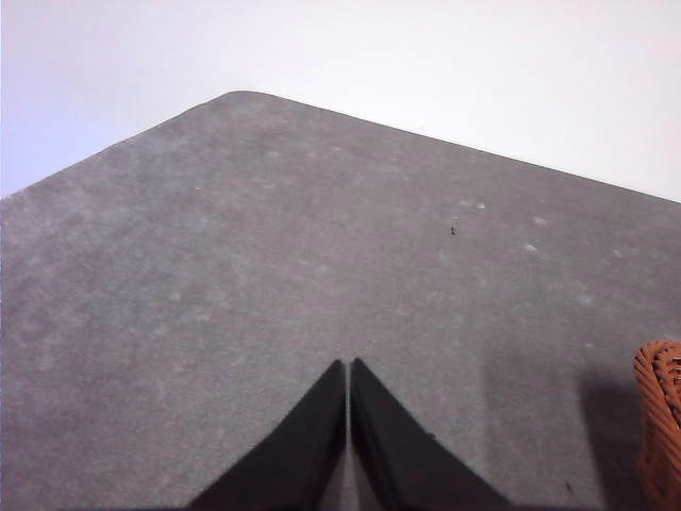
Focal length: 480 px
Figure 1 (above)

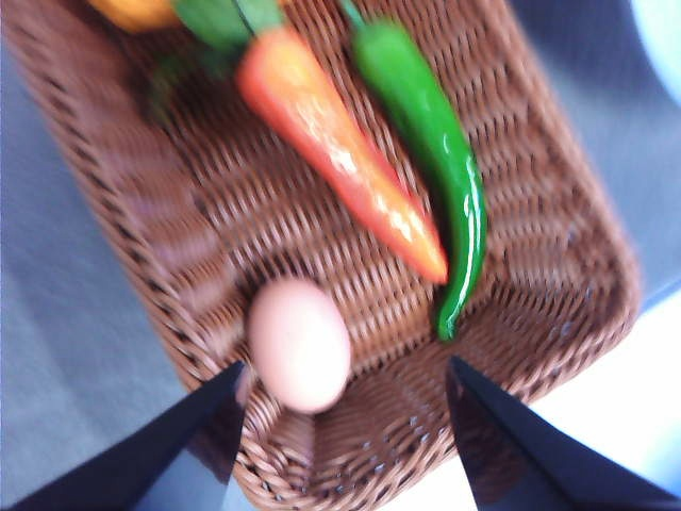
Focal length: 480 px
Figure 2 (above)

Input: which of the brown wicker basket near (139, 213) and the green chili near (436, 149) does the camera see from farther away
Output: The green chili
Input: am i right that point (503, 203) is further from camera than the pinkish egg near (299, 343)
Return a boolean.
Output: True
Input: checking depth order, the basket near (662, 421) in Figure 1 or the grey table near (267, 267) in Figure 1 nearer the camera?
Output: The basket
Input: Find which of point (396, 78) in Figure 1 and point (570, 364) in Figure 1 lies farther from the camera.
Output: Point (396, 78) in Figure 1
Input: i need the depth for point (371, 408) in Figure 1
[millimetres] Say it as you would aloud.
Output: Ninety-eight millimetres
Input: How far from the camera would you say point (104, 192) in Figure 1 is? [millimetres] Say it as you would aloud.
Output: Four hundred fourteen millimetres
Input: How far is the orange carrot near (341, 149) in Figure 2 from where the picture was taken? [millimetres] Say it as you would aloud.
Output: Two hundred twenty-nine millimetres
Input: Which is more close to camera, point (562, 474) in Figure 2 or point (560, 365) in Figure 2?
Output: Point (562, 474) in Figure 2
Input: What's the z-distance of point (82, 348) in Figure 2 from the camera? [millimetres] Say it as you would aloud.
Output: Two hundred thirty-three millimetres
